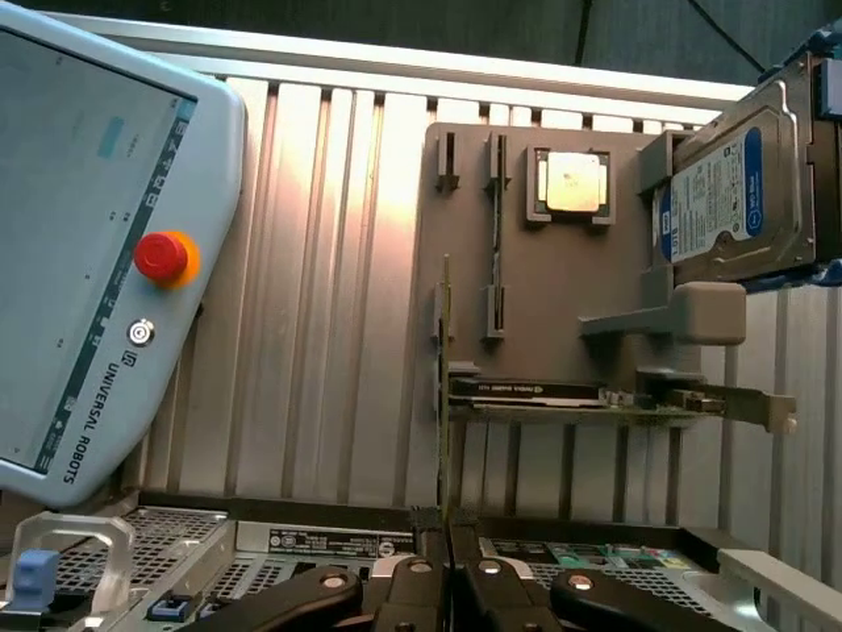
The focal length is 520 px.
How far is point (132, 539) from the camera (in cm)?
23.1
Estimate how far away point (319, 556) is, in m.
0.344
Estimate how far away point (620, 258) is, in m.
0.380
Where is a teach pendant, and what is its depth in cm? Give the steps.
Location: (94, 252)
Edge pixels: (122, 45), (122, 460)
Size in pixels = 460 - 45 = 415 px
Actual size ≈ 27.2 cm
Distance from the camera = focal length * actual size / size in pixels = 520 * 27.2 / 415 = 34.1 cm
